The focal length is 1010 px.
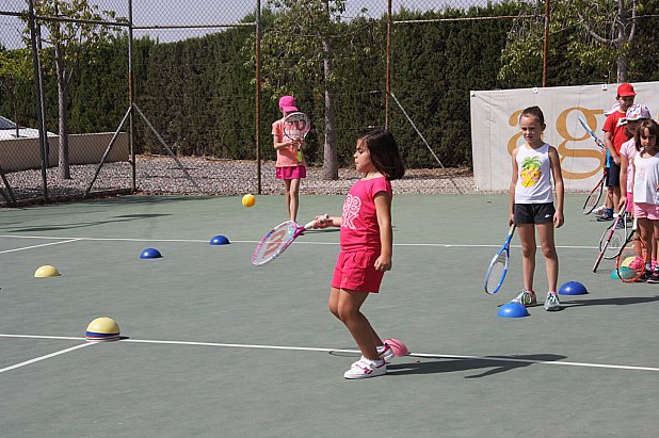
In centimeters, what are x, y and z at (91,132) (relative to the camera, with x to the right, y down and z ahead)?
(-677, -245, 2875)

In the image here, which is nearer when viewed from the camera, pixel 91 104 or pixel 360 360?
pixel 360 360

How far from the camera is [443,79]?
842 inches

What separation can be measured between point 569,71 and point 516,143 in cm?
363

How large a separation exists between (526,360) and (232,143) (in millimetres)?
20803

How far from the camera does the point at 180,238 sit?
40.6 feet

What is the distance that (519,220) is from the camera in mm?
7640

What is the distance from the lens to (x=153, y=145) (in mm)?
28549

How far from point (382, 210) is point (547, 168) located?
2.55 meters

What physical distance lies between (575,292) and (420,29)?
14329 millimetres

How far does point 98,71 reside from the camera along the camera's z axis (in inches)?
1124

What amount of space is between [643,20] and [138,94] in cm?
1482

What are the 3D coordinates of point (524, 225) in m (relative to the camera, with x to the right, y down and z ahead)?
(1.46, 0.05, 7.62)

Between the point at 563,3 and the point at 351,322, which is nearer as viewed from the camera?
the point at 351,322

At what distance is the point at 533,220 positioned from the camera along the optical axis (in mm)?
7597

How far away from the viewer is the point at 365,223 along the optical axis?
5504 millimetres

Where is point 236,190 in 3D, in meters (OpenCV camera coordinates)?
(-1.79, -0.55, 19.46)

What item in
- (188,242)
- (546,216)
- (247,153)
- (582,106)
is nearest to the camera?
(546,216)

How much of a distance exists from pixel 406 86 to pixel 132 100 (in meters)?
6.41

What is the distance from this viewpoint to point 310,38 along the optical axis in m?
20.0

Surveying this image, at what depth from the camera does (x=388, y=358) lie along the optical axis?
580cm

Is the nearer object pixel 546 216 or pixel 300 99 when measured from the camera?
pixel 546 216

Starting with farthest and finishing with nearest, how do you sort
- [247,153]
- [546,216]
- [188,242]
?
[247,153] > [188,242] > [546,216]
